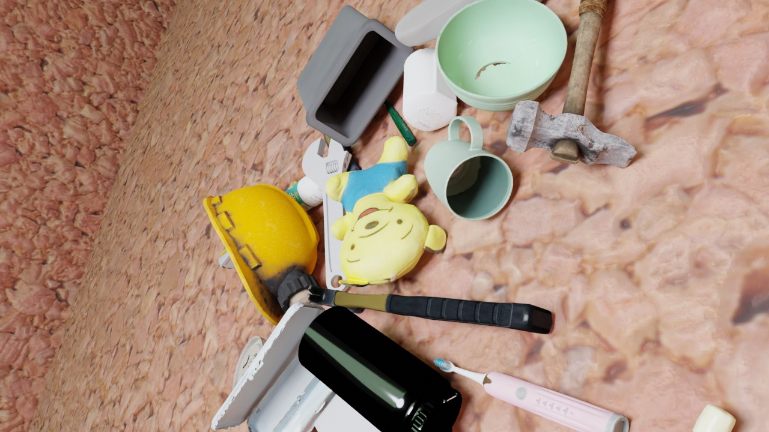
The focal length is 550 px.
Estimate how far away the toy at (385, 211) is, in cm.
75.4
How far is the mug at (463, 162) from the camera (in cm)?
66.2
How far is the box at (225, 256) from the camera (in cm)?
107.8
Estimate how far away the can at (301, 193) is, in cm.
97.8
